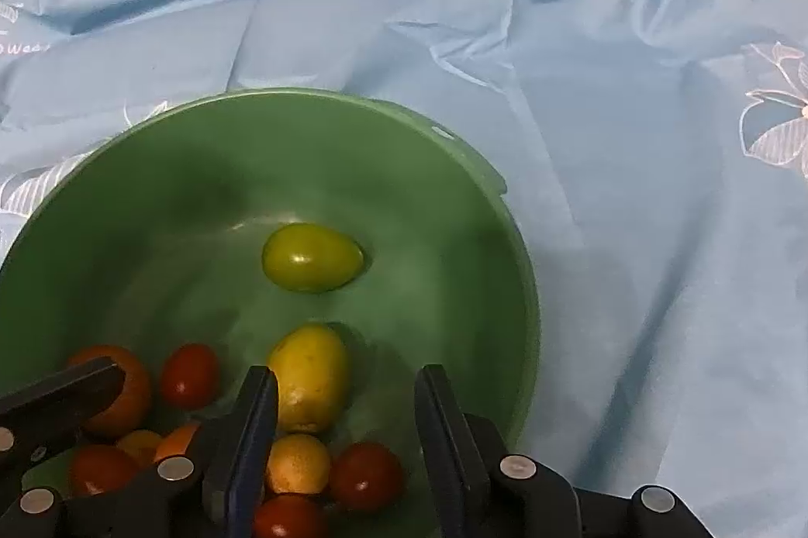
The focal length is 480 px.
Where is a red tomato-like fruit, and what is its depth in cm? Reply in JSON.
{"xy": [290, 526], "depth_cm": 15.2}
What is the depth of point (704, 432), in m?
0.182
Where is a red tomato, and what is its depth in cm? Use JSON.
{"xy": [367, 477], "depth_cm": 16.4}
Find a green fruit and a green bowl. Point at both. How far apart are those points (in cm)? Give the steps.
Green fruit: at (303, 257), depth ≈ 21.5 cm
Green bowl: at (139, 253), depth ≈ 22.9 cm
Offset across the image ≈ 8.7 cm
Depth offset = 22.9 - 21.5 = 1.4 cm
Straight-line distance = √(offset across the image² + depth offset²) = √(8.7² + 1.4²) = 8.8 cm
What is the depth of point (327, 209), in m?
0.234
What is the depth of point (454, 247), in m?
0.191
